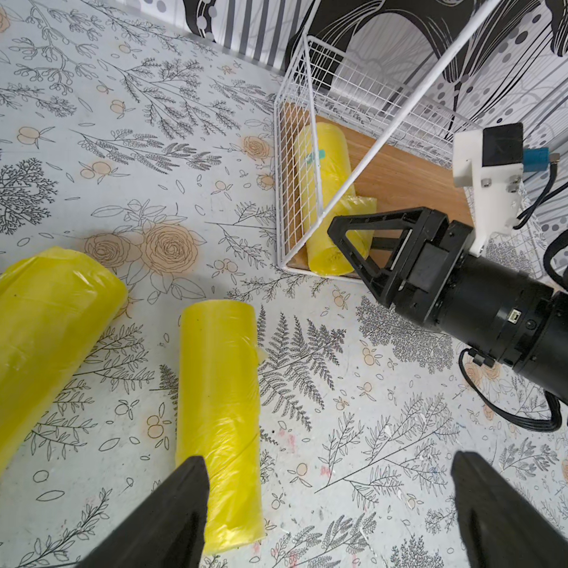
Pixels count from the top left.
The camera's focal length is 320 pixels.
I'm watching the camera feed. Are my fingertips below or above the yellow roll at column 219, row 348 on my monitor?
Below.

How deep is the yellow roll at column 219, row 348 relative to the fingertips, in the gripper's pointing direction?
0.102 metres.

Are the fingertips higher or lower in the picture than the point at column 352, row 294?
Lower.

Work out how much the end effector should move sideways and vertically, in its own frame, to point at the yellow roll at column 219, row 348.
Left 0.068 metres; down 0.037 metres.

